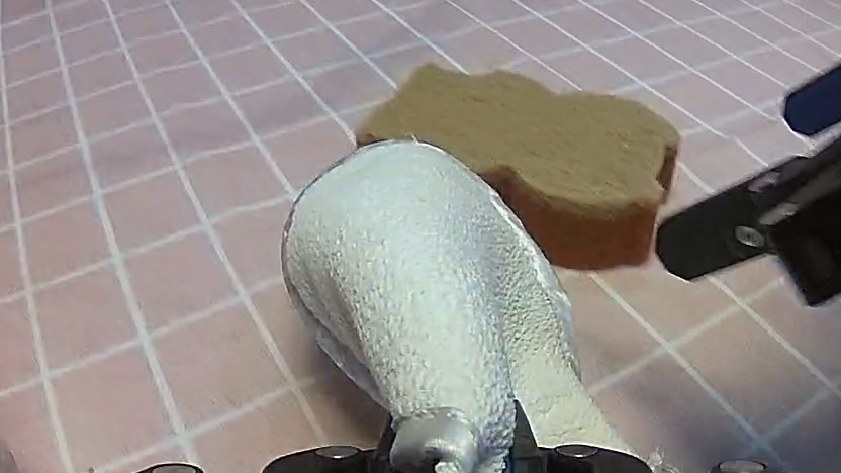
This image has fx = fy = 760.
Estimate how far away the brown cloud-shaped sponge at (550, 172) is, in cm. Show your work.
True size: about 11.8 cm
Endpoints: (358, 129), (664, 198)
Size in the image = sqrt((664 - 358)^2 + (198 - 129)^2) = 314 px
Depth = focal length * true size / size in the image = 760 * 11.8 / 314 = 28.6 cm
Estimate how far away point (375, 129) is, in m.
0.288
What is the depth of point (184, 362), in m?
0.238
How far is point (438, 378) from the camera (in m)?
0.121
